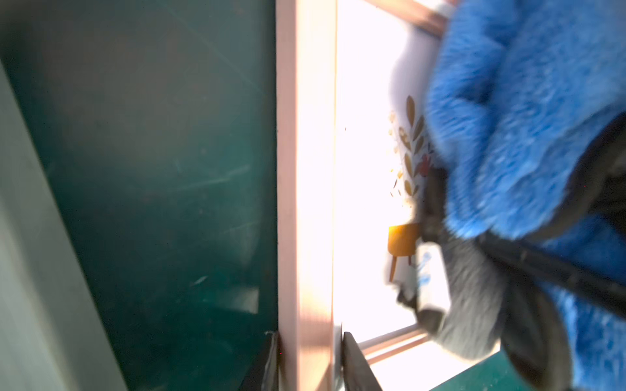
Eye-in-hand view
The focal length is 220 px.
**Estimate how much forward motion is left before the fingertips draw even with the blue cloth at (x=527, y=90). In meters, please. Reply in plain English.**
Only counting the approach direction, the blue cloth at (x=527, y=90) is forward of the fingertip plane by 0.01 m.

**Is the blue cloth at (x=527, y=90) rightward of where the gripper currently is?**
yes

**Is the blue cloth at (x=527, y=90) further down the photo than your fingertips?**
No.

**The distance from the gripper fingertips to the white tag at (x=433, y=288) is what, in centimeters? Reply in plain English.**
Straight-line range from the fingertips to the white tag at (x=433, y=288): 5 cm.

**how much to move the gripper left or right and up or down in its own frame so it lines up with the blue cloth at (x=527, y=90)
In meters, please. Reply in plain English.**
To center the blue cloth at (x=527, y=90) on the tool axis, the gripper moves 0.07 m to the right and 0.09 m up.

